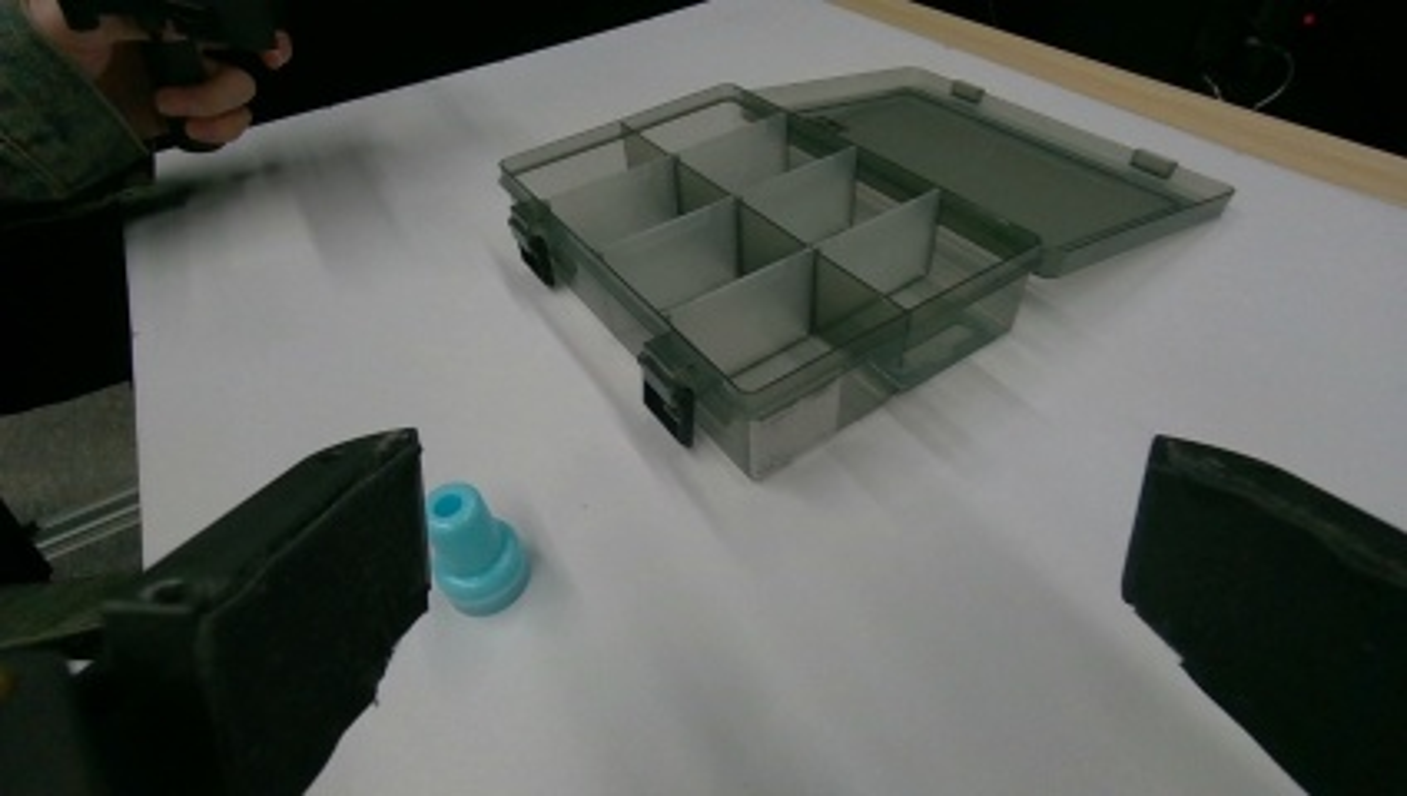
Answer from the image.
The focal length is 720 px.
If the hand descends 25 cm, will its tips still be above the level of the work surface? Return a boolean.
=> false
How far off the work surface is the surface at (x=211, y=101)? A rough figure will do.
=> 6 cm
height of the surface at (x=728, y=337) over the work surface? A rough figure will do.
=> 2 cm
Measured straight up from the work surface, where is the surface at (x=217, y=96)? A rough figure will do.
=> 6 cm
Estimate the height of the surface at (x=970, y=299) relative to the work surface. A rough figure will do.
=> 3 cm
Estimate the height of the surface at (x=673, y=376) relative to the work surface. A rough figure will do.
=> 3 cm
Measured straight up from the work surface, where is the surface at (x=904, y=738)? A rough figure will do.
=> 0 cm
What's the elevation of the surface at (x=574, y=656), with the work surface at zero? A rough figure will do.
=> 0 cm
